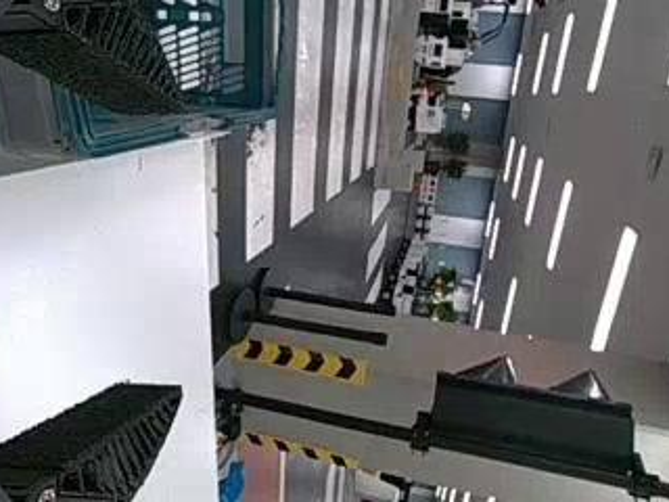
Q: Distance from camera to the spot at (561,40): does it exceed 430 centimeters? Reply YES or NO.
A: YES.
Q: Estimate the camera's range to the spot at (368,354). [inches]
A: Roughly 109 inches from the viewpoint.
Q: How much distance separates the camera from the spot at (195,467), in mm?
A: Its depth is about 787 millimeters.
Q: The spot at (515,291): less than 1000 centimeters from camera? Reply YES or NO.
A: YES.
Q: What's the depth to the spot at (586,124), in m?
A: I'd estimate 5.54 meters.
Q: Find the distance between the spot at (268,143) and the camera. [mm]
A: About 2764 millimeters from the camera.
